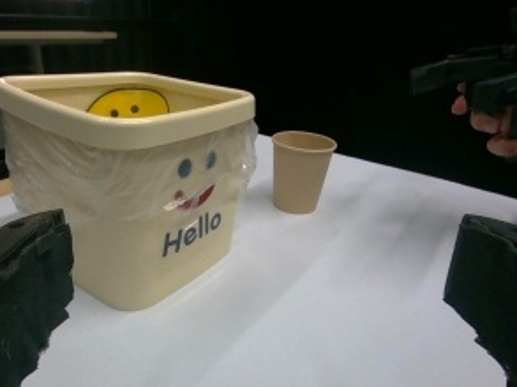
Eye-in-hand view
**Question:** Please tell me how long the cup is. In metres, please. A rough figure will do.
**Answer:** About 0.10 m.

